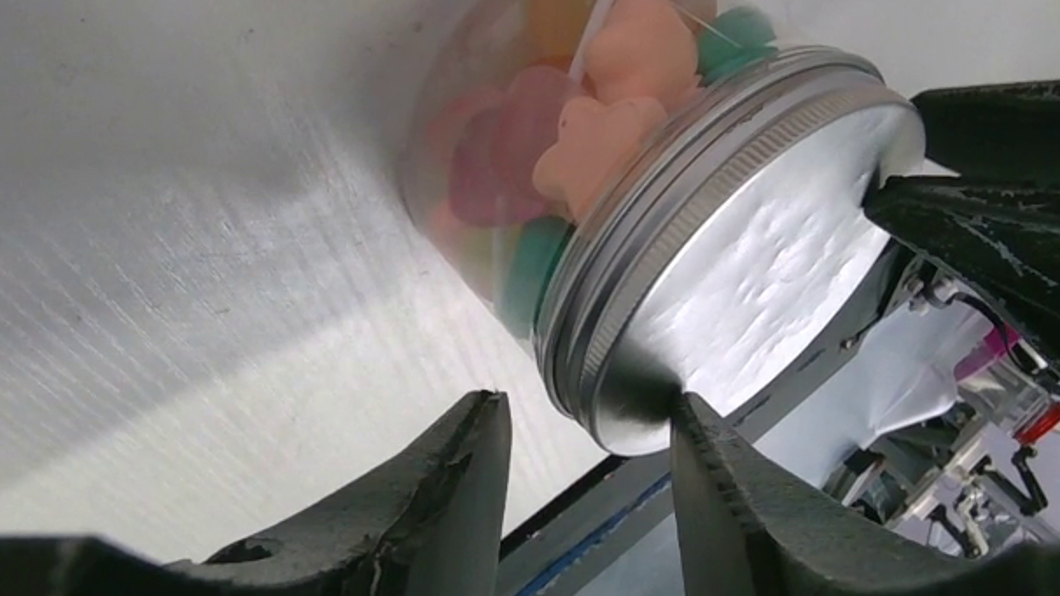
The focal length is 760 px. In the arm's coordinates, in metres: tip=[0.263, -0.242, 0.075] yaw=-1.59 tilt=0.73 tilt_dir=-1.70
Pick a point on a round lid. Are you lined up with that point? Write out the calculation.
Round lid: at (721, 254)
Spot straight below the gripper: (435, 252)
Gap right in the picture ~ 0.019 m
Gap up in the picture ~ 0.041 m
Picture right, in the arm's axes = (cos(yaw), sin(yaw)) = (cos(-1.59), sin(-1.59)) = (-0.019, -1.000)
Picture up, in the arm's axes = (-sin(yaw), cos(yaw)) = (1.000, -0.019)
Move = gap right * picture right + gap up * picture up = 0.019 * (-0.019, -1.000) + 0.041 * (1.000, -0.019) = (0.041, -0.020) m
Target = tip + move = (0.263, -0.242) + (0.041, -0.020) = (0.304, -0.262) m
Length of the move = sqrt(0.041**2 + (-0.020)**2) = 0.046 m
Lined up (within 0.02 m)? 0.046 >= 0.02, so no
